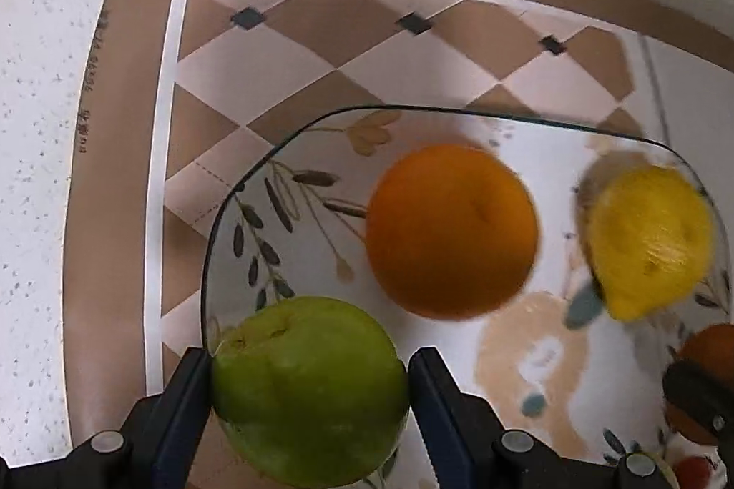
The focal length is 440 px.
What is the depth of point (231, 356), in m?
0.103
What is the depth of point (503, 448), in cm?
6.8
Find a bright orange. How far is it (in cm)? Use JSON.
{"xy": [450, 218], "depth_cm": 13.1}
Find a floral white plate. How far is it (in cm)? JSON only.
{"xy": [565, 373], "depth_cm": 17.6}
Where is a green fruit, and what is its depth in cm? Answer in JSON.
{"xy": [311, 382], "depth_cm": 9.6}
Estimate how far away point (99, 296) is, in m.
0.182
